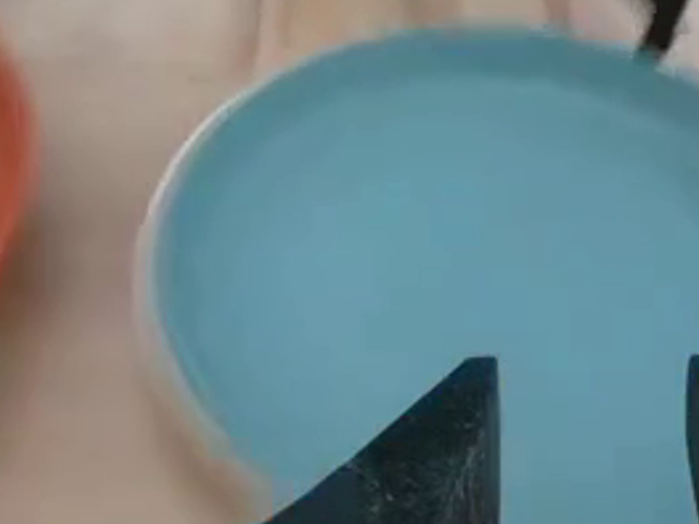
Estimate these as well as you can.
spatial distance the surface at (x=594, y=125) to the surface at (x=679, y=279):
6.3cm.
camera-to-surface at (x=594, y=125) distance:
27.5cm.
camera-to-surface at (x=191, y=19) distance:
38.6cm.
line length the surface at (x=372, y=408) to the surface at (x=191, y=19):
23.5cm.
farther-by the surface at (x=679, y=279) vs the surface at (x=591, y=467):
3.8cm.
